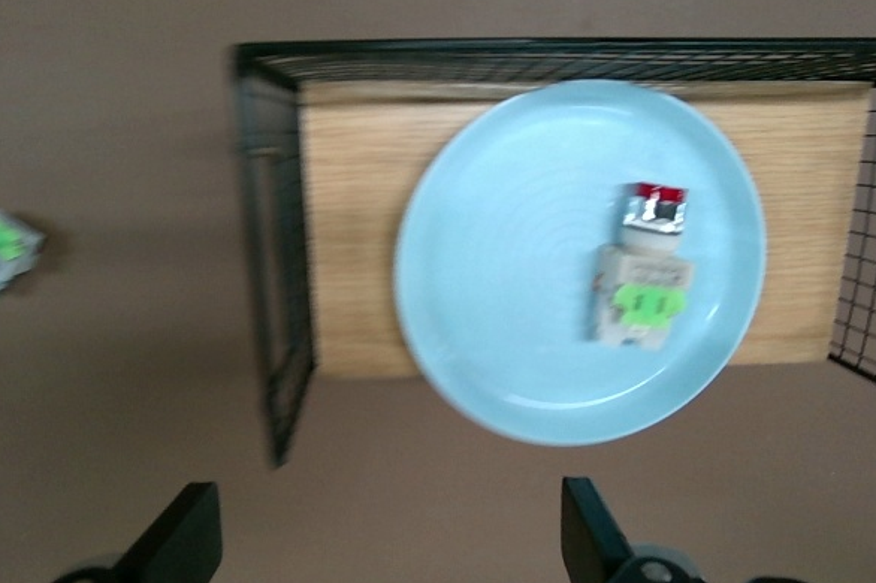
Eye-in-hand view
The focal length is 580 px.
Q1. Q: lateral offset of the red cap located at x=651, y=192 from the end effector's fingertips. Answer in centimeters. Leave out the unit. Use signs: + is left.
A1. -11.9

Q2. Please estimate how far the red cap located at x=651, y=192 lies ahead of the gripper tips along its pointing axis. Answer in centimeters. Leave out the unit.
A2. 13.0

